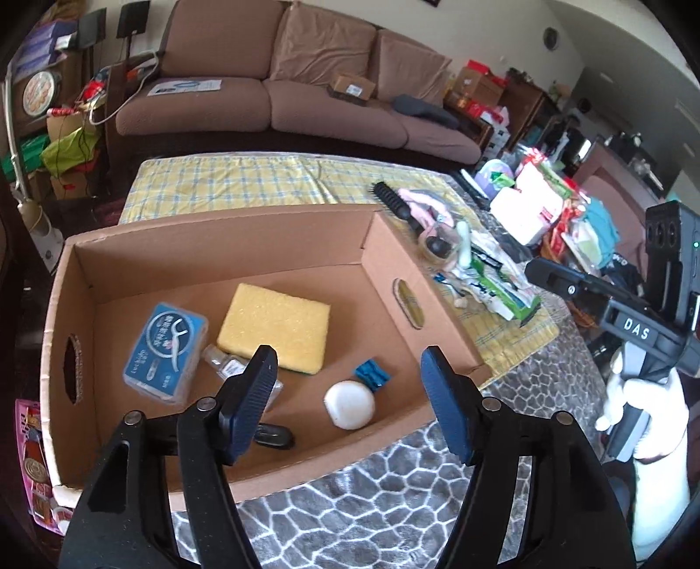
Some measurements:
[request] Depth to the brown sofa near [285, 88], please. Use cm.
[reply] 95.0 cm
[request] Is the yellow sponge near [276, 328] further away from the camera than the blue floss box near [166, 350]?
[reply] yep
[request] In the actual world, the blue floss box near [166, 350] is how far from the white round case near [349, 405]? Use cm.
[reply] 17.2 cm
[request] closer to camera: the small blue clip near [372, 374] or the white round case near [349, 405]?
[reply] the white round case
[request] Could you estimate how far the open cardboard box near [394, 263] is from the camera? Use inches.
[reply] 12.0 in
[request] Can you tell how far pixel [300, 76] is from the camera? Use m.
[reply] 1.074 m
